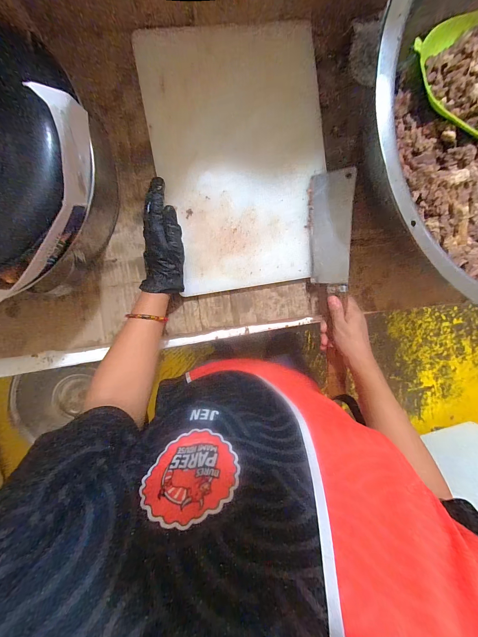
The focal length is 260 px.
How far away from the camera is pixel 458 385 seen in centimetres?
148.2

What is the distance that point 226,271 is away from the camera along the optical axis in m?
0.490

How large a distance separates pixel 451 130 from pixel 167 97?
0.514 meters

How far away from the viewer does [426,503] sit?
8.04 inches

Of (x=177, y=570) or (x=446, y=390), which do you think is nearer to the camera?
(x=177, y=570)

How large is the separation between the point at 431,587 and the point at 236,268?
0.437m

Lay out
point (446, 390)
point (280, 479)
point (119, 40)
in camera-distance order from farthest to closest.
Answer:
point (446, 390)
point (119, 40)
point (280, 479)

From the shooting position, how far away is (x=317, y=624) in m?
0.126

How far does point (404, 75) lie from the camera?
19.66 inches

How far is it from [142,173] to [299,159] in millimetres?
294

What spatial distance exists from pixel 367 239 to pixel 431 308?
1.245 metres

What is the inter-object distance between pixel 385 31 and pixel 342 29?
0.665 ft

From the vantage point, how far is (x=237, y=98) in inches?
18.89

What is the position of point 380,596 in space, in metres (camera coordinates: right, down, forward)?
(0.075, 0.148, 0.140)

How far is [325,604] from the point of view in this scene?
5.28 inches

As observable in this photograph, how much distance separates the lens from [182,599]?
0.128 metres

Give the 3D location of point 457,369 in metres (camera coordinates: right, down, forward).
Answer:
(1.239, 0.289, 1.487)

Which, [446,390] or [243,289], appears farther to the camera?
[446,390]

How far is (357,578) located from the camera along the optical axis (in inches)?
5.80

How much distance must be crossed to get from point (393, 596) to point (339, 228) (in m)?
0.468

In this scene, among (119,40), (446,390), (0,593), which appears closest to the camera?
(0,593)

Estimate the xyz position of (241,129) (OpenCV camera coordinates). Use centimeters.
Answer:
(0.4, -34.7, 48.0)

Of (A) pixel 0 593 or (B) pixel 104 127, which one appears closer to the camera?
(A) pixel 0 593
